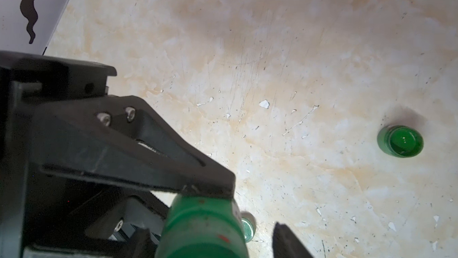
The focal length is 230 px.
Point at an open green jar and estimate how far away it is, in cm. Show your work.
Location: (399, 141)
Edge pixels: (400, 125), (400, 157)
Size in the image = 157 - 125 = 32 px
Physical size ≈ 3.2 cm
Distance from the camera = focal length * physical size / size in the image = 230 * 3.2 / 32 = 23.0 cm
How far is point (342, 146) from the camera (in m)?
0.289
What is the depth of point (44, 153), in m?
0.081
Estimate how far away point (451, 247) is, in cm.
24.9
